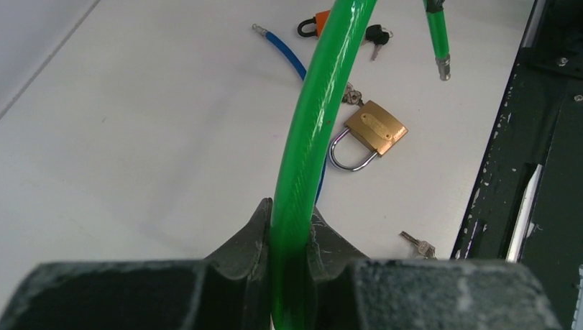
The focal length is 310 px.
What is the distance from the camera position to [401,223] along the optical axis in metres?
0.368

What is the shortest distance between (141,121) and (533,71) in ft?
1.842

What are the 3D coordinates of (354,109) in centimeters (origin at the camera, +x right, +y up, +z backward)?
(8.8, 7.7, -43.1)

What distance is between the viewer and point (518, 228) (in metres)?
0.347

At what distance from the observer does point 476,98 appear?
0.413 meters

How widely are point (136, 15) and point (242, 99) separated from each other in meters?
0.288

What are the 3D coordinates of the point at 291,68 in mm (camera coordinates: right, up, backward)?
(0, 146, -469)

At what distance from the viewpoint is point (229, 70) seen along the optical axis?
48.4 centimetres

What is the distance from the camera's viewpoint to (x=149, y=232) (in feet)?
1.332

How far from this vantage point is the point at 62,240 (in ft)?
1.372

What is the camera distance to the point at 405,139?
0.406m

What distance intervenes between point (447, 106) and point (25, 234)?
0.609 meters

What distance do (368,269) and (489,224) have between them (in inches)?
15.42

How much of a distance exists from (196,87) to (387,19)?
0.315m

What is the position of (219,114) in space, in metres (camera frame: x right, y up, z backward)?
(-0.106, 0.074, -0.457)

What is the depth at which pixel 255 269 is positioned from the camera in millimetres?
68

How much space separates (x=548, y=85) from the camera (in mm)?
403

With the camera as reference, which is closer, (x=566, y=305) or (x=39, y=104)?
(x=566, y=305)

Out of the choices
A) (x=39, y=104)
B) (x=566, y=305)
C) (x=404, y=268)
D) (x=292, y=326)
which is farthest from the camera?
(x=39, y=104)

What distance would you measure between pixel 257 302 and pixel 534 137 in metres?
0.447

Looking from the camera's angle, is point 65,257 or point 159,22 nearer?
point 65,257

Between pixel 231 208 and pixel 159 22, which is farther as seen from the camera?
pixel 159 22

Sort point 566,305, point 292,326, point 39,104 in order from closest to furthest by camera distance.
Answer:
point 292,326
point 566,305
point 39,104
